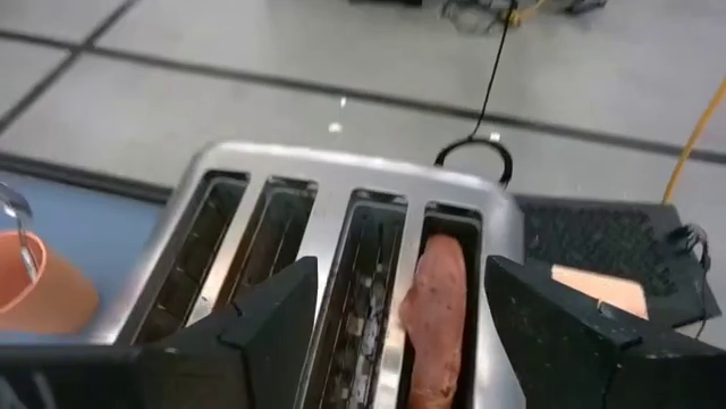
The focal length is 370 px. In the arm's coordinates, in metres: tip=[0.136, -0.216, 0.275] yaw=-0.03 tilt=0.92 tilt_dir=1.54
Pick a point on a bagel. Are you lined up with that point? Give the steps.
Bagel: pixel (437, 312)
Going straight down, the gripper lands at: (383, 338)
Gap right in the image: about 0.027 m
Gap up in the image: about 0.010 m
Image right, in the arm's axes = (cos(yaw), sin(yaw)) = (cos(-0.03), sin(-0.03)) = (1.000, -0.030)
Image up, in the arm's axes = (-sin(yaw), cos(yaw)) = (0.030, 1.000)
Move = gap right * image right + gap up * image up = 0.027 * (1.000, -0.030) + 0.010 * (0.030, 1.000) = (0.027, 0.009) m
Goal = tip + move = (0.136, -0.216) + (0.027, 0.009) = (0.163, -0.207) m
Distance to move = sqrt(0.027^2 + 0.009^2) = 0.028 m
Lined up (within 0.02 m)? 0.028 >= 0.02, so no
